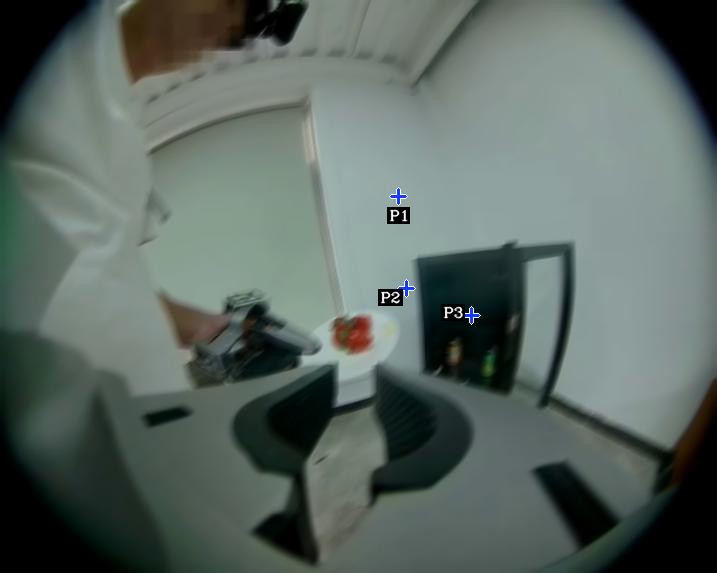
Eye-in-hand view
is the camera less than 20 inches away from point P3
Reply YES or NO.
NO.
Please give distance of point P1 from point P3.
Approximately 33.6 inches.
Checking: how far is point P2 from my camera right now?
Approximately 43.8 inches.
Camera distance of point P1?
Approximately 40.7 inches.
